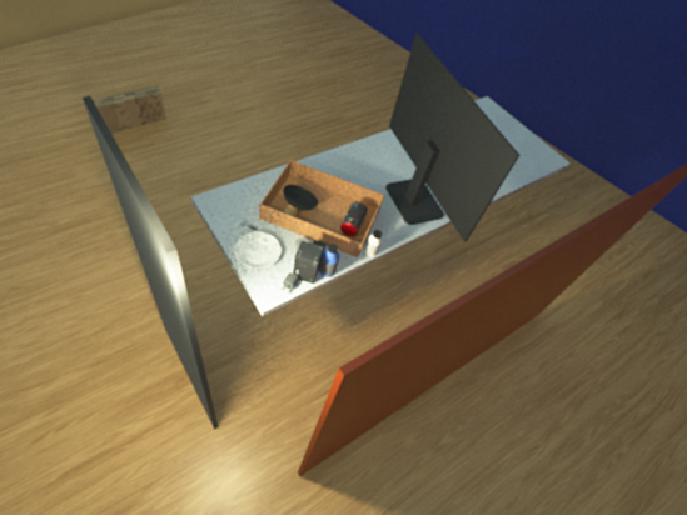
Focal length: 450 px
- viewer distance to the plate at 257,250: 1.50 m
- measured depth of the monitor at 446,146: 1.49 m
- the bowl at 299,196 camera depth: 1.64 m
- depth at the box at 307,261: 1.37 m
